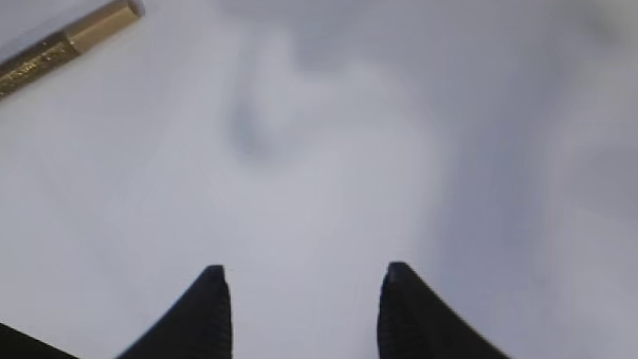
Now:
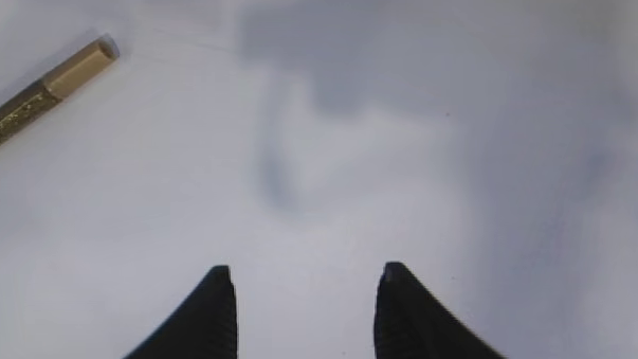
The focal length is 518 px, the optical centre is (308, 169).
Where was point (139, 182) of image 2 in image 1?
[155, 142]
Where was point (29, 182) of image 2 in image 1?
[41, 133]
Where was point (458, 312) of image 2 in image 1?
[451, 283]
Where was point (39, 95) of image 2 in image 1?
[60, 47]
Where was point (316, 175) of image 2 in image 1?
[332, 148]
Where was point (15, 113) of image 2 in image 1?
[32, 63]
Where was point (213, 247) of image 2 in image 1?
[225, 209]
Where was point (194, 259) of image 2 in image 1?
[205, 220]
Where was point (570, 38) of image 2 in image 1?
[584, 38]
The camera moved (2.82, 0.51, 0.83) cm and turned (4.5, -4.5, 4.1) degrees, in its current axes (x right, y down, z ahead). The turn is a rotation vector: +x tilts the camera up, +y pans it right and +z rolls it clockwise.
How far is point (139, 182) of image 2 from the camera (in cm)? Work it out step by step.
Match in image 1: (155, 142)
Lens distortion: small
Corrected for the turn = (155, 142) rotated by (-4.5, 4.5, -4.1) degrees = (198, 192)
Shift in x = 198 - 139 = 59 px
Pixels from centre = 198 - 308 = -110 px
Depth = (focal length * move right - pixels from centre * move ahead) / shift = (518 * 2.82 - (-110) * 0.83) / 59 = (1460.76 - (-91.3)) / 59 = 1552.06 / 59 = 26.3 cm
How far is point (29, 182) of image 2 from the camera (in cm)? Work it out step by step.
Match in image 1: (41, 133)
Lens distortion: small
Corrected for the turn = (41, 133) rotated by (-4.5, 4.5, -4.1) degrees = (90, 191)
Shift in x = 90 - 29 = 61 px
Pixels from centre = 90 - 308 = -218 px
Depth = (focal length * move right - pixels from centre * move ahead) / shift = (518 * 2.82 - (-218) * 0.83) / 61 = (1460.76 - (-180.94)) / 61 = 1641.7 / 61 = 26.9 cm
